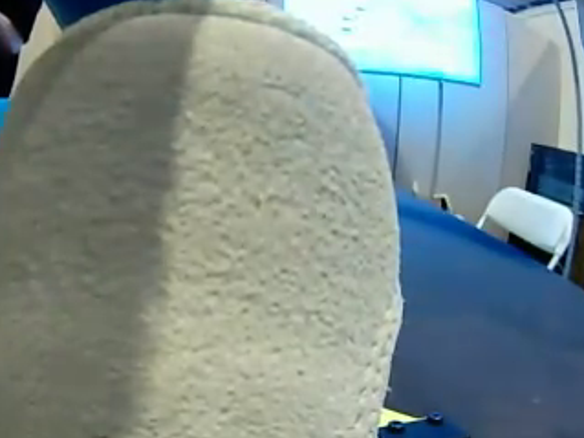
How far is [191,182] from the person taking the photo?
43 millimetres

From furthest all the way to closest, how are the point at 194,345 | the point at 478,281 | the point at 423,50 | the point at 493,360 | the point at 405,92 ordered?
the point at 405,92
the point at 423,50
the point at 478,281
the point at 493,360
the point at 194,345

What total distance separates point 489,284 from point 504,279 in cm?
3.4

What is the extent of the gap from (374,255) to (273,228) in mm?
17

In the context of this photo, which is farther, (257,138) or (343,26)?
(343,26)

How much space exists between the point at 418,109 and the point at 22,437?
239.4 centimetres

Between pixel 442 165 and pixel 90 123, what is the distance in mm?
2476

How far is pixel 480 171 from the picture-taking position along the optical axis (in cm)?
233.4

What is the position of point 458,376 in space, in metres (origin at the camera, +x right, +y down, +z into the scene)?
(0.095, 0.080, 0.185)

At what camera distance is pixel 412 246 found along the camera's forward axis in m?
0.415

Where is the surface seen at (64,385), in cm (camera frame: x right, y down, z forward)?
(-2.5, 1.9, 3.6)

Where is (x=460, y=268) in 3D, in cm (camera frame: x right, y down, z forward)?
(17.2, 4.4, 36.3)

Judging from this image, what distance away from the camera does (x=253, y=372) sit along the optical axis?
0.137 feet

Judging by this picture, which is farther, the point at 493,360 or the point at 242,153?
the point at 493,360

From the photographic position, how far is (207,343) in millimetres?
41

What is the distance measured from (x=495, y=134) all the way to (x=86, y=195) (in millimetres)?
2702

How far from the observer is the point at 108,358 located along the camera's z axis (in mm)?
37

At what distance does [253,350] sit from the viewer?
0.139 ft

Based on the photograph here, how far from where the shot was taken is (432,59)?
1687 millimetres

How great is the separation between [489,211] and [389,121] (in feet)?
3.538

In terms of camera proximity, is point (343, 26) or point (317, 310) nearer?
point (317, 310)

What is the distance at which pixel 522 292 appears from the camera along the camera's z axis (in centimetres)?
31.8

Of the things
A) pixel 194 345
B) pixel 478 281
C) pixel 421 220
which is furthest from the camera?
pixel 421 220
